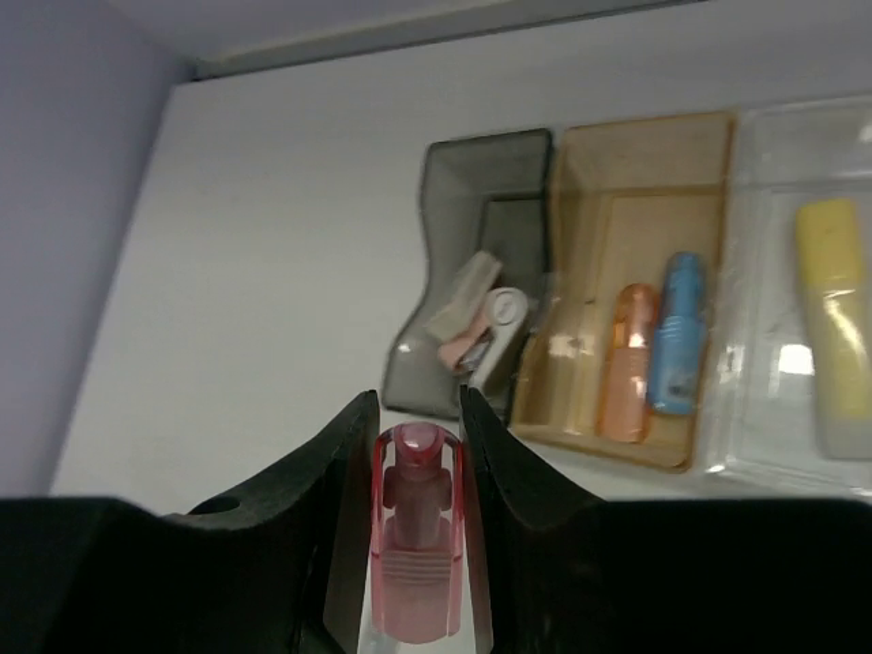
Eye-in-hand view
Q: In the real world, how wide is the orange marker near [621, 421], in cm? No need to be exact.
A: 2 cm
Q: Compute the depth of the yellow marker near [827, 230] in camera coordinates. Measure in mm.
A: 243 mm
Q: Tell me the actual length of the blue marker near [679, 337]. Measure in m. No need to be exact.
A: 0.08 m
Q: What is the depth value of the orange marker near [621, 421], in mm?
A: 278 mm
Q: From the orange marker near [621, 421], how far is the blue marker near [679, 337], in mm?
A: 52 mm
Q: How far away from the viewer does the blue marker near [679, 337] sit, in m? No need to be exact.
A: 0.27 m
